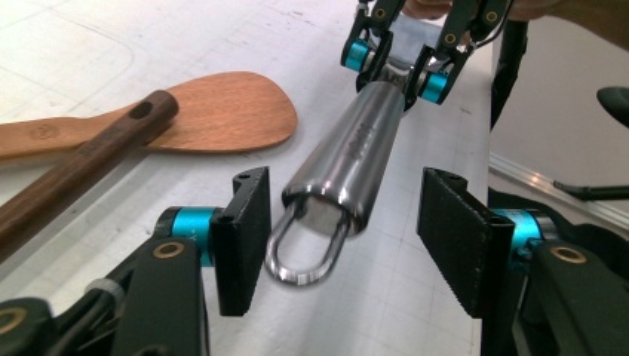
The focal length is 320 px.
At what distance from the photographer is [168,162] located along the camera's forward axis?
0.19m

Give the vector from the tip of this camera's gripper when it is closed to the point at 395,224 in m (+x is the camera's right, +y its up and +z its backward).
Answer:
(0.039, -0.023, -0.084)

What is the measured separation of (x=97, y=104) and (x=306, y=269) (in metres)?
0.17

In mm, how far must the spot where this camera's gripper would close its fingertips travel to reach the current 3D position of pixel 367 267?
79

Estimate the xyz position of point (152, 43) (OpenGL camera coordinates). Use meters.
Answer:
(-0.131, 0.107, -0.258)

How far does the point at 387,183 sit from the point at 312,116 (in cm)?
7.5

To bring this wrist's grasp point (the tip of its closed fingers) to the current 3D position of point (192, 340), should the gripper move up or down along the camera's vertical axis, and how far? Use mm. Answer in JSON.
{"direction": "down", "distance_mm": 17}

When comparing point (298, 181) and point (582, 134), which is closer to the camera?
point (298, 181)

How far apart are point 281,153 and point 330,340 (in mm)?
116

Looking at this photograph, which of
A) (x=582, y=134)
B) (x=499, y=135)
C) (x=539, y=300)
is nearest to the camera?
(x=539, y=300)

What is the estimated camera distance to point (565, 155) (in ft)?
4.30

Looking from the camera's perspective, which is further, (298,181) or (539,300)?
(298,181)

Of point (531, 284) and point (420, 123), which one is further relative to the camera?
point (420, 123)

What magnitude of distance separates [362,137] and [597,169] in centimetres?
162.9

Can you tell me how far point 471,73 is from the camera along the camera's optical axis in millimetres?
326

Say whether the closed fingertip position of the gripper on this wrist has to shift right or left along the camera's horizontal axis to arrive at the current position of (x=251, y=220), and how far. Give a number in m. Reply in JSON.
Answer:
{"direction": "left", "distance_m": 0.027}

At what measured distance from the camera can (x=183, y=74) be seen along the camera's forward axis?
0.24 meters

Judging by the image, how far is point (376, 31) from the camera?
18.5 cm

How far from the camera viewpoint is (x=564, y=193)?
1.17m

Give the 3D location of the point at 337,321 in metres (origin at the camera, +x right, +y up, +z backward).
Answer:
(0.012, -0.070, -0.155)

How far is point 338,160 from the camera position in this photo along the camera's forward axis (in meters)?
0.10

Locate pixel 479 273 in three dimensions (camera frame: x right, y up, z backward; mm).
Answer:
(38, -22, -73)

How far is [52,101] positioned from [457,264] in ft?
0.81

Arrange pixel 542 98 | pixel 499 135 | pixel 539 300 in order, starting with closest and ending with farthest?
pixel 539 300 < pixel 499 135 < pixel 542 98

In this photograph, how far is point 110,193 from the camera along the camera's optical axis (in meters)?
0.17

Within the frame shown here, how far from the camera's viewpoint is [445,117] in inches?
10.69

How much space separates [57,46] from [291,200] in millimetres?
254
